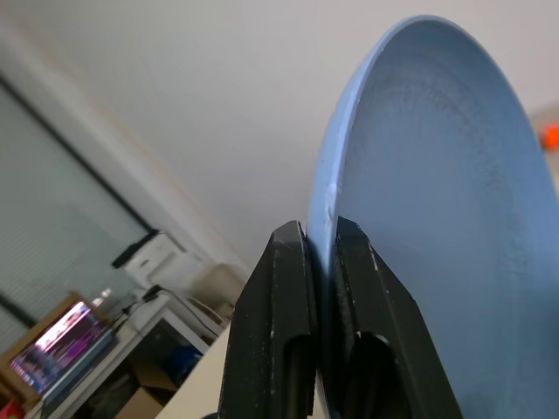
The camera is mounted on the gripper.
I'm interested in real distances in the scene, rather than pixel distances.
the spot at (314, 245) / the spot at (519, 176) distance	17 centimetres
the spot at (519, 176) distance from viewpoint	19 centimetres
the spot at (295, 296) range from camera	6 centimetres
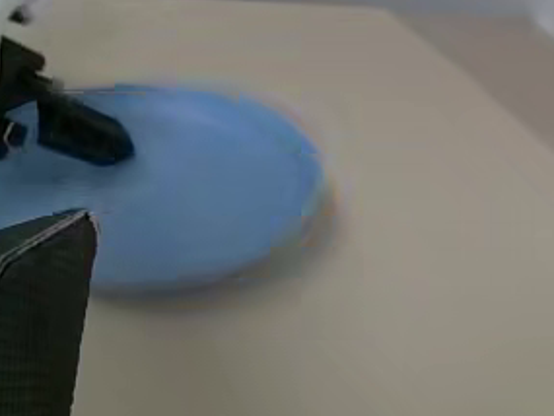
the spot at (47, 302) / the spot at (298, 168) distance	39 centimetres
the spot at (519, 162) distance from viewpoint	58 centimetres
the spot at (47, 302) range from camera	8 centimetres
